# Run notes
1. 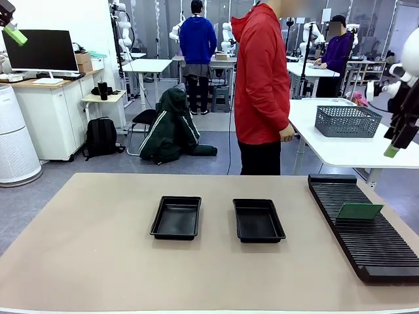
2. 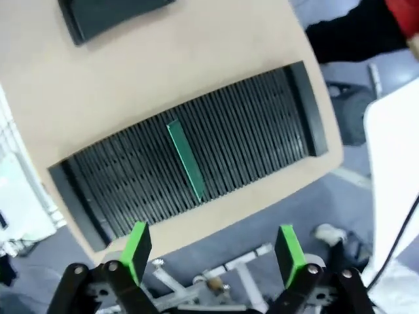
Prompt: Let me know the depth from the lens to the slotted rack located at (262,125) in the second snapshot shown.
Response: About 40.2 centimetres

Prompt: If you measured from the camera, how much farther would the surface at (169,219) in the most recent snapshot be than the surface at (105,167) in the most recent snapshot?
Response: About 6.2 centimetres

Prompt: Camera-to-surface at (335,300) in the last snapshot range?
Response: About 8.2 centimetres

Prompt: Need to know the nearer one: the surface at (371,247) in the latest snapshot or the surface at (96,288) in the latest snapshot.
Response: The surface at (96,288) in the latest snapshot

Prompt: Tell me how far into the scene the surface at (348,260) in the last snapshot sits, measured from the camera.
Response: About 137.7 centimetres

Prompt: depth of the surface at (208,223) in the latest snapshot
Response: About 45.0 centimetres

